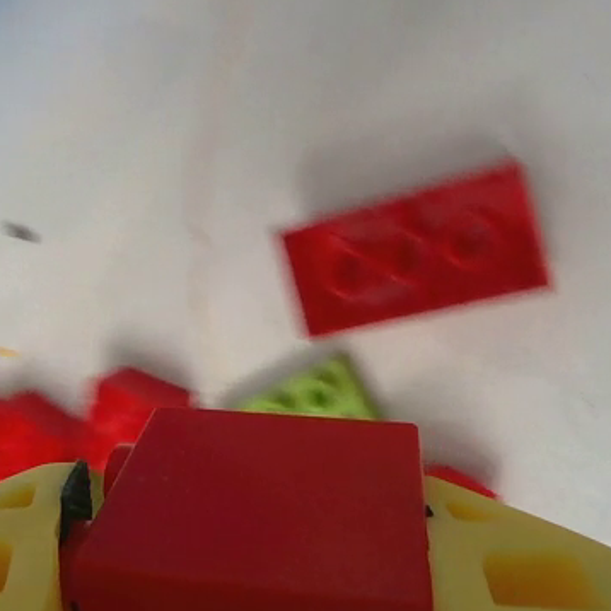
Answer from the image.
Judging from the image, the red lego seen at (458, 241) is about 2.4 inches long.
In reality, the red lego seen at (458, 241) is 1.2 inches wide.
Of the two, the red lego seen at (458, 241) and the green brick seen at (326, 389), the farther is the green brick.
